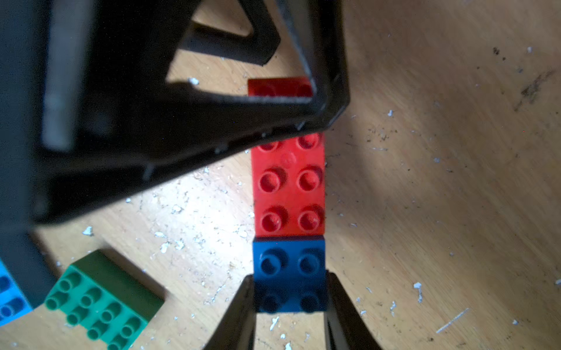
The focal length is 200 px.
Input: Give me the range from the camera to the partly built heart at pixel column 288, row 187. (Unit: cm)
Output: Somewhere near 8.0 cm.
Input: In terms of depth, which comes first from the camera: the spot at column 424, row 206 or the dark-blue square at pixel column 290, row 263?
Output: The dark-blue square at pixel column 290, row 263, it seems.
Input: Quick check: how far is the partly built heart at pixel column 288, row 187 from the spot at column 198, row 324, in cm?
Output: Around 14.8 cm, point to point.
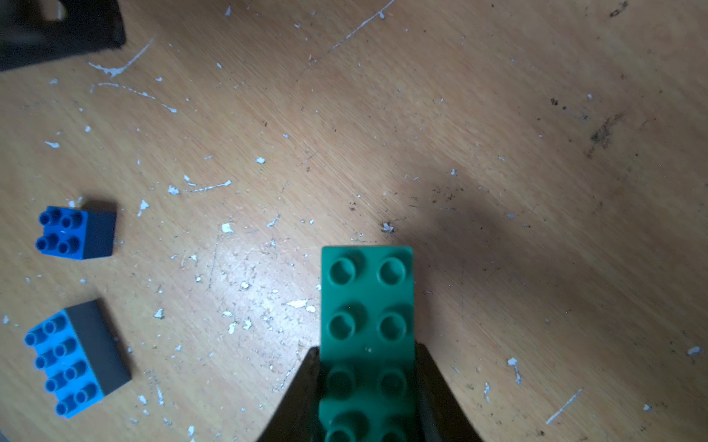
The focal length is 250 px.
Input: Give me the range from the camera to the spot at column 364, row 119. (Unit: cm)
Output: Somewhere near 17.4 cm.
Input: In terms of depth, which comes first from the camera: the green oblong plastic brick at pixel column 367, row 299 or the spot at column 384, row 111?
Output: The green oblong plastic brick at pixel column 367, row 299, it seems.
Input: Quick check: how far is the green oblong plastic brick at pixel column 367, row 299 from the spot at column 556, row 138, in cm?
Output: Around 16.9 cm, point to point.
